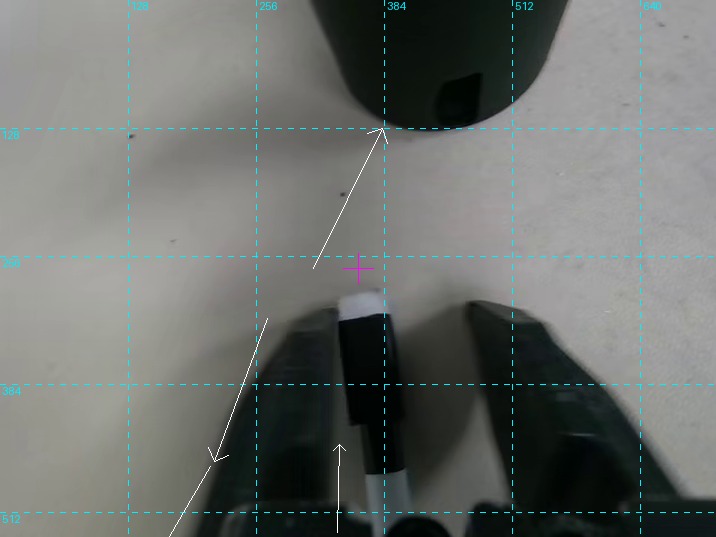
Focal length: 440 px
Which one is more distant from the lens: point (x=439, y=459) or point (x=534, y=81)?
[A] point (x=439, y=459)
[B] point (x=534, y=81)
[B]

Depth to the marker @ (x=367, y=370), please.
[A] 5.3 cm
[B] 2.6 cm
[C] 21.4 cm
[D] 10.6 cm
[D]

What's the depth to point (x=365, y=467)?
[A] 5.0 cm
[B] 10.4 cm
[B]

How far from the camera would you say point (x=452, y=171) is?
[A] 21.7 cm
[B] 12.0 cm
[B]

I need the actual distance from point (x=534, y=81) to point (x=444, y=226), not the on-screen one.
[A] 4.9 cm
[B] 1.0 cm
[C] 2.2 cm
[A]

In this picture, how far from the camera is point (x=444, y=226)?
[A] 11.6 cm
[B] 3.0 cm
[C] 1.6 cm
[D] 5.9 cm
[A]

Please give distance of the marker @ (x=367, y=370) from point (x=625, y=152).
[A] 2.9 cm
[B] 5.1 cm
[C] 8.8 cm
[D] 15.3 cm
[C]

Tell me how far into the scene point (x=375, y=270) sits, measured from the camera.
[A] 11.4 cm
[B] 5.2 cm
[A]

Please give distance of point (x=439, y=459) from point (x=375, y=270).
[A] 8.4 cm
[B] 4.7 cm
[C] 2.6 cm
[B]

